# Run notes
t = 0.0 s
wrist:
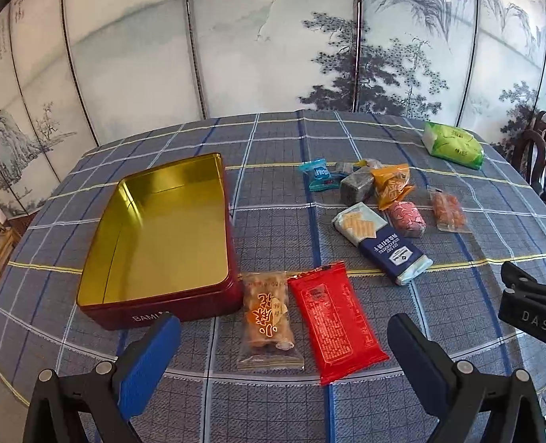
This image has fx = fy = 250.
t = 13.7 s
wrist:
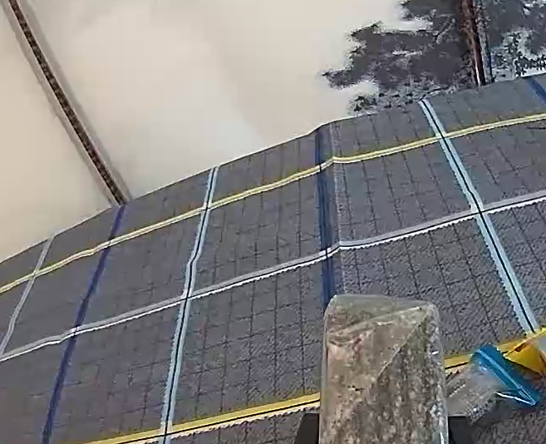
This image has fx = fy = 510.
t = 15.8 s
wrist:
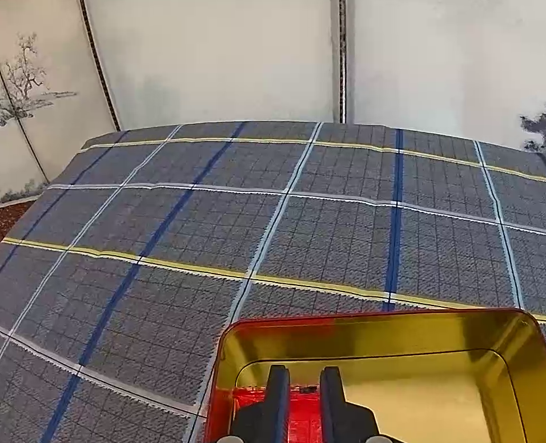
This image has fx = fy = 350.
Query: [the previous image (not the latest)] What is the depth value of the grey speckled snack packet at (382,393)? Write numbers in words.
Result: Ninety-seven millimetres
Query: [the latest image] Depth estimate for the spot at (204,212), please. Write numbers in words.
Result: Three hundred thirty-four millimetres
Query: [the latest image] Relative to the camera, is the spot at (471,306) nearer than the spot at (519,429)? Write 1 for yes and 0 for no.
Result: 0
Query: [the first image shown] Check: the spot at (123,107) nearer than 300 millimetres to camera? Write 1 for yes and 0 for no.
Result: 0
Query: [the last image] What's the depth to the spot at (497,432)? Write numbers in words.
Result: One hundred forty-six millimetres
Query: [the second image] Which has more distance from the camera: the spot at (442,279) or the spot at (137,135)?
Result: The spot at (137,135)
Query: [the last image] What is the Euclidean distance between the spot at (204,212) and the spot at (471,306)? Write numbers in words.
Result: Two hundred forty-seven millimetres
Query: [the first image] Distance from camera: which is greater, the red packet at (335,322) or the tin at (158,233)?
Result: The tin
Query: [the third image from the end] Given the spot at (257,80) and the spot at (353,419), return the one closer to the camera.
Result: The spot at (353,419)
